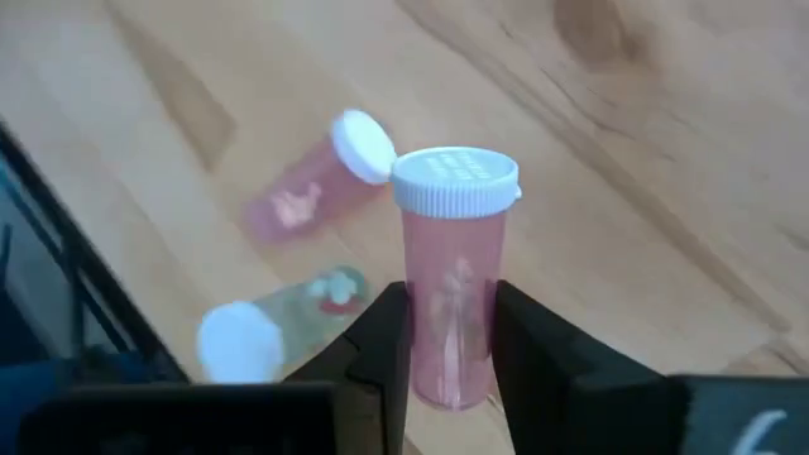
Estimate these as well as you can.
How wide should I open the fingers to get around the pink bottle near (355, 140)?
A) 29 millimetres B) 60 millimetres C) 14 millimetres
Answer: A)
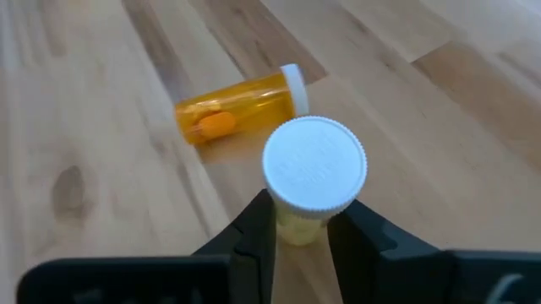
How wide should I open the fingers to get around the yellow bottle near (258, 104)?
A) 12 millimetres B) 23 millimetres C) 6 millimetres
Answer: B)
